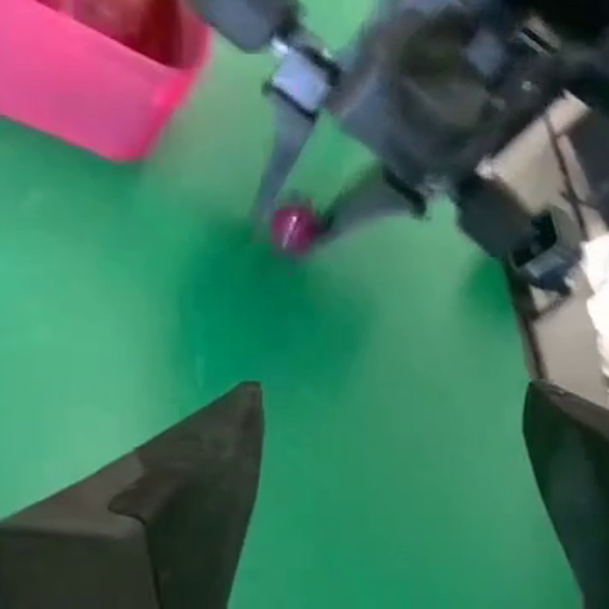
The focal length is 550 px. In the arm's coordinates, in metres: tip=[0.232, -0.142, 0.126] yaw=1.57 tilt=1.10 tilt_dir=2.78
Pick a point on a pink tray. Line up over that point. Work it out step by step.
Pink tray: at (0, 51)
Going straight down, the gripper lands at: (167, 545)
Error right in the picture ≈ -0.115 m
Error up in the picture ≈ 0.161 m
Picture right, in the arm's axes = (cos(yaw), sin(yaw)) = (cos(1.57), sin(1.57)) = (0.001, 1.000)
Picture up, in the arm's axes = (-sin(yaw), cos(yaw)) = (-1.000, 0.001)
Move = error right × picture right + error up × picture up = -0.115 × (0.001, 1.000) + 0.161 × (-1.000, 0.001) = (-0.161, -0.115) m
Goal = tip + move = (0.232, -0.142) + (-0.161, -0.115) = (0.071, -0.257) m
Length of the move = √((-0.161)² + (-0.115)²) = 0.198 m
Already lined up (within 0.02 m)? 0.198 ≥ 0.02, so no
